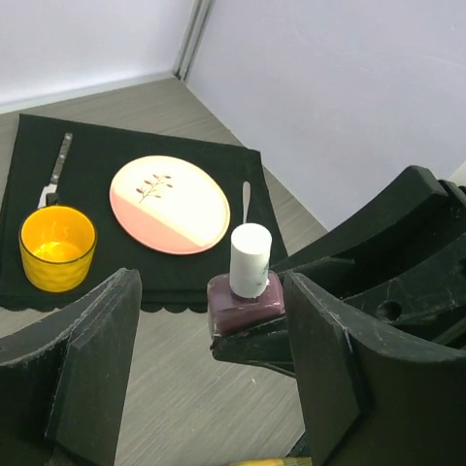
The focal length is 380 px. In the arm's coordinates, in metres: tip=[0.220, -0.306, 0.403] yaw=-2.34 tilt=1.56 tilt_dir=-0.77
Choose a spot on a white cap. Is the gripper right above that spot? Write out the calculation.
White cap: at (250, 238)
Going straight down, the gripper lands at: (98, 451)
Offset right in the picture ≈ 0.009 m
Offset up in the picture ≈ 0.010 m
Picture right, in the arm's axes = (cos(yaw), sin(yaw)) = (cos(-2.34), sin(-2.34)) = (-0.696, -0.718)
Picture up, in the arm's axes = (-sin(yaw), cos(yaw)) = (0.718, -0.696)
Move = offset right · picture right + offset up · picture up = 0.009 · (-0.696, -0.718) + 0.010 · (0.718, -0.696) = (0.001, -0.013) m
New position = tip + move = (0.220, -0.306) + (0.001, -0.013) = (0.221, -0.319) m
Length of the move = √(0.001² + (-0.013)²) = 0.013 m
Lined up (within 0.02 m)? 0.013 < 0.02, so yes
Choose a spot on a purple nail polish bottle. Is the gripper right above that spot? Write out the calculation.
Purple nail polish bottle: at (246, 298)
Going straight down, the gripper lands at: (98, 451)
Offset right in the picture ≈ 0.021 m
Offset up in the picture ≈ 0.004 m
Picture right, in the arm's axes = (cos(yaw), sin(yaw)) = (cos(-2.34), sin(-2.34)) = (-0.696, -0.718)
Picture up, in the arm's axes = (-sin(yaw), cos(yaw)) = (0.718, -0.696)
Move = offset right · picture right + offset up · picture up = 0.021 · (-0.696, -0.718) + 0.004 · (0.718, -0.696) = (-0.012, -0.018) m
New position = tip + move = (0.220, -0.306) + (-0.012, -0.018) = (0.208, -0.324) m
Length of the move = √((-0.012)² + (-0.018)²) = 0.022 m
Lined up (within 0.02 m)? 0.022 ≥ 0.02, so no
